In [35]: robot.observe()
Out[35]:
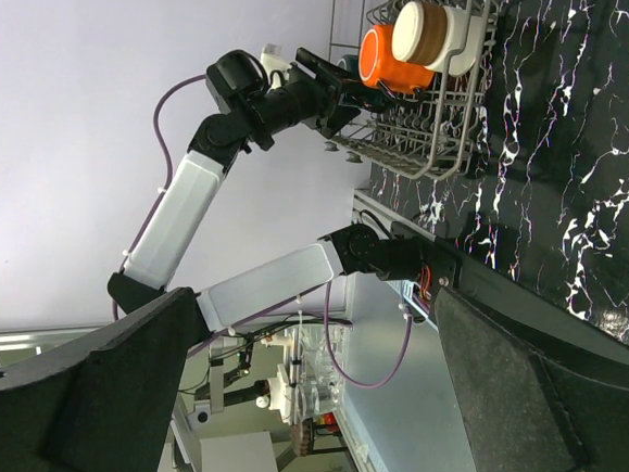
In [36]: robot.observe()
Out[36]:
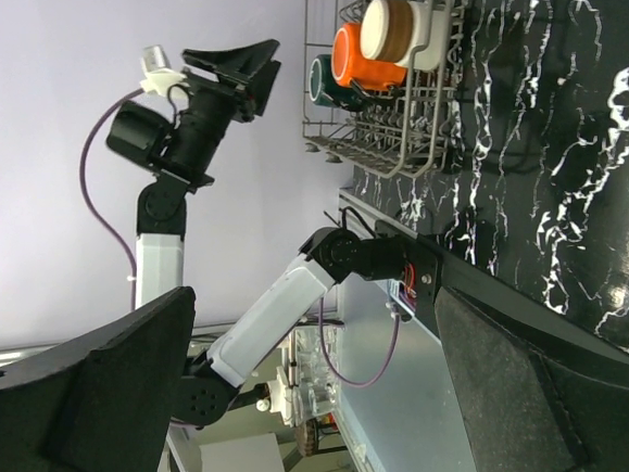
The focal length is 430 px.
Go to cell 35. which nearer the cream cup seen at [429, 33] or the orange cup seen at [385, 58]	cream cup
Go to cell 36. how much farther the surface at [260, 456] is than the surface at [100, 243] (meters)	1.911
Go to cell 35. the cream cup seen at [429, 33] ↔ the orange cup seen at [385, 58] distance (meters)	0.098
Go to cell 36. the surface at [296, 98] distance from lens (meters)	0.825
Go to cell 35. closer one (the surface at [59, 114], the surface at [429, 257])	surface at [429, 257]
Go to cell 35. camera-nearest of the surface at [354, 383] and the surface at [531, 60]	surface at [531, 60]
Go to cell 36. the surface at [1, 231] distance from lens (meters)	0.765
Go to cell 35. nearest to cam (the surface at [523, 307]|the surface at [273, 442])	surface at [523, 307]
